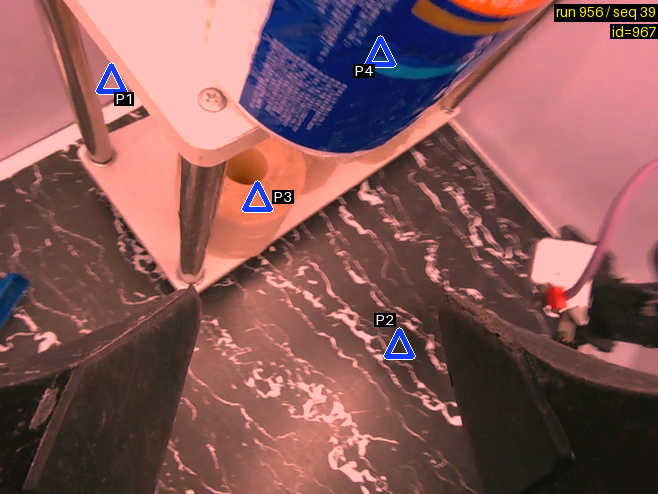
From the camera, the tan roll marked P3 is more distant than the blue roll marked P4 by 23 cm.
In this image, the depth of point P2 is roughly 55 cm.
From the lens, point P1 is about 50 cm away.
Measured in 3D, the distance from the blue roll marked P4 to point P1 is 49 cm.
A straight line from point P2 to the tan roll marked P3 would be 30 cm long.
